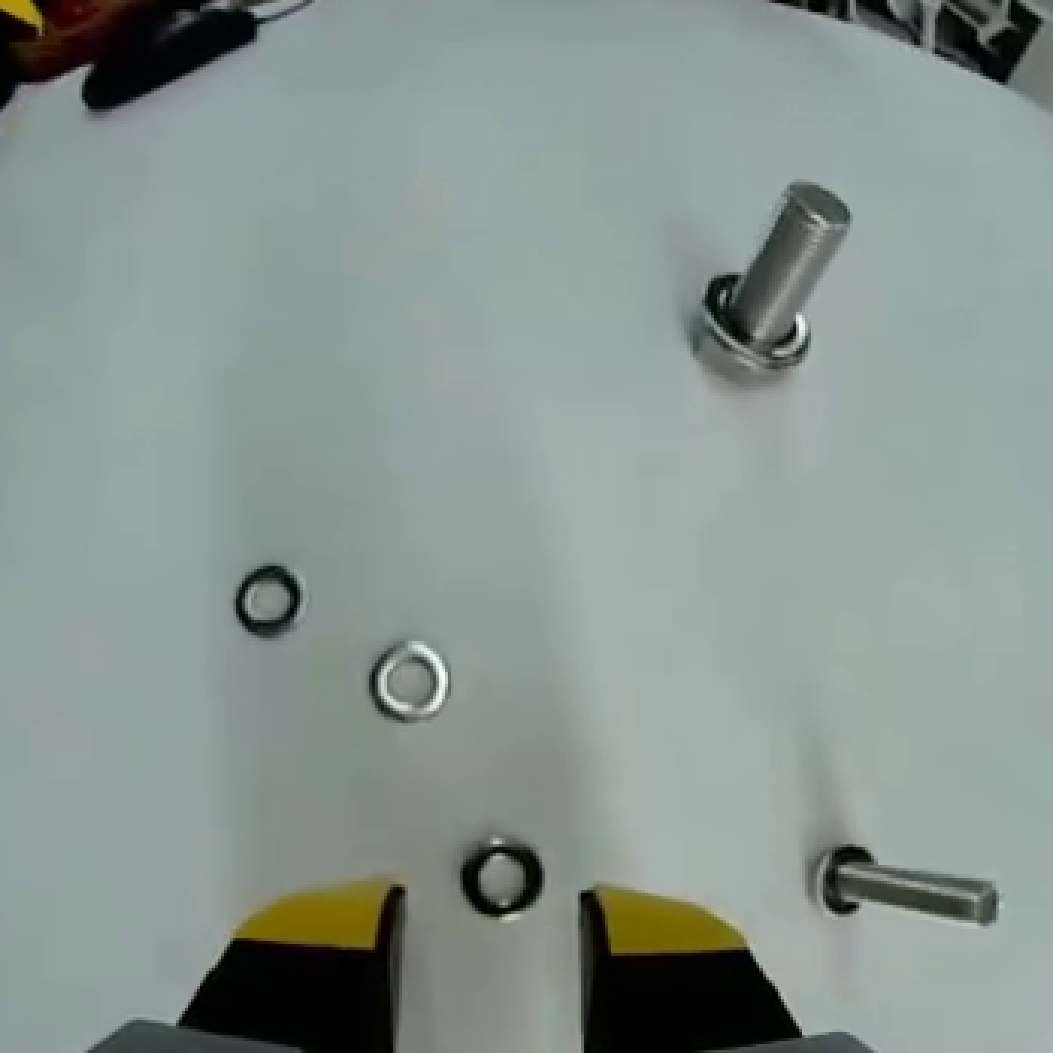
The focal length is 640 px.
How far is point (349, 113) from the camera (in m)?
0.217
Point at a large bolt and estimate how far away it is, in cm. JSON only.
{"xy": [754, 334], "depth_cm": 15.7}
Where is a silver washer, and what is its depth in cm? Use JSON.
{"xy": [413, 652], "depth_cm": 15.4}
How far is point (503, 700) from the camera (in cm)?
15.1
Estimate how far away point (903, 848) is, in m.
0.138
